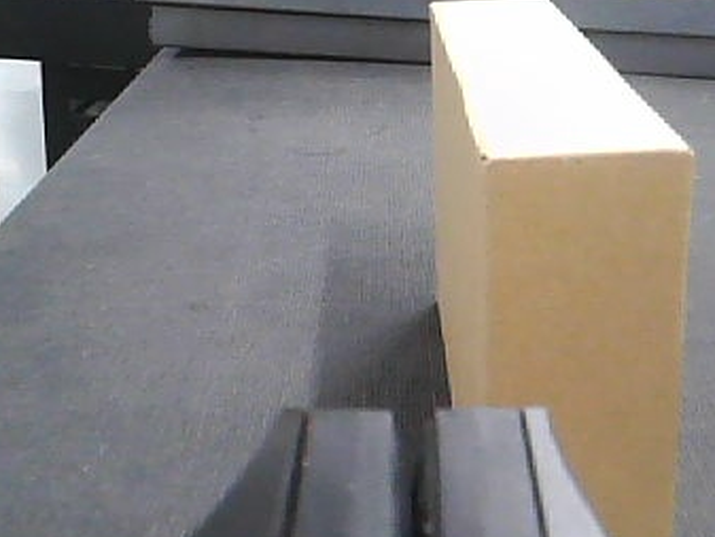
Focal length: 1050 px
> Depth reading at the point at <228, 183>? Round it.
26 in.
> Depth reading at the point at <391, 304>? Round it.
20 in.
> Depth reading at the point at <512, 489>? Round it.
4 in.
